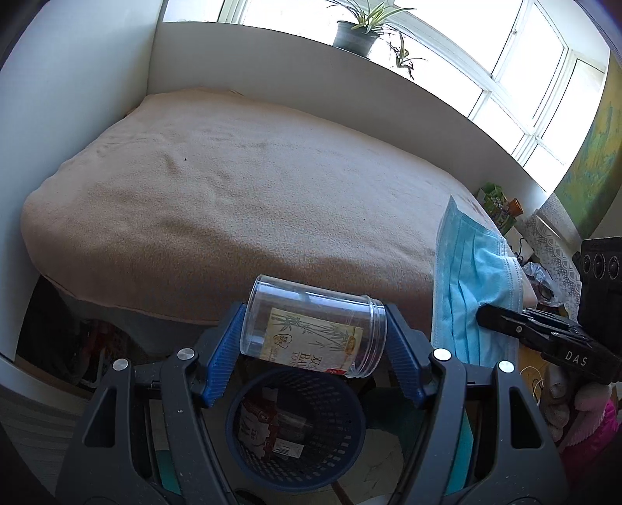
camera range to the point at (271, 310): 0.098 m
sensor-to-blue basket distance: 0.374 m
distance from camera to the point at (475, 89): 1.073 m
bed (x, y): (233, 201)
